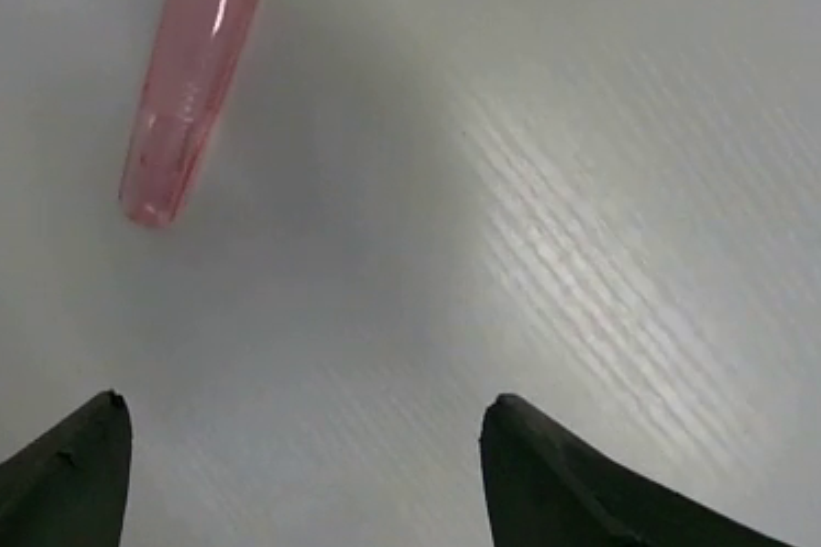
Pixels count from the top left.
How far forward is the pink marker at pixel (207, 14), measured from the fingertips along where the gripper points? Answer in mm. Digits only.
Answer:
159
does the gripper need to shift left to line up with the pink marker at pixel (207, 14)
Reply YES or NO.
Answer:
YES
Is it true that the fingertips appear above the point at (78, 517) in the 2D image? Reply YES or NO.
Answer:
YES
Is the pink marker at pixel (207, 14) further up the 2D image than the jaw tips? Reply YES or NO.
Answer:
YES
